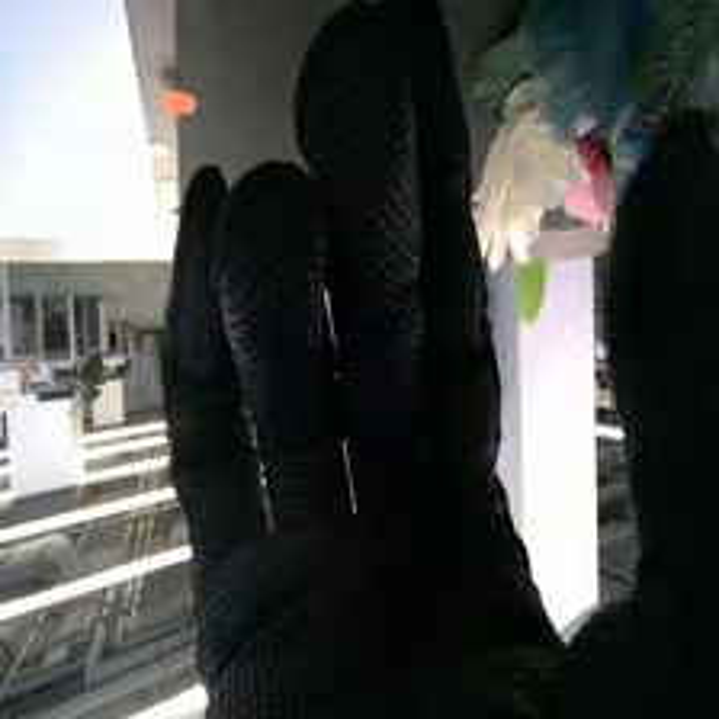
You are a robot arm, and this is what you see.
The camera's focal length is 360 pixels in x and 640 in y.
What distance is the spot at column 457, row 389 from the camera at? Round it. 9 cm
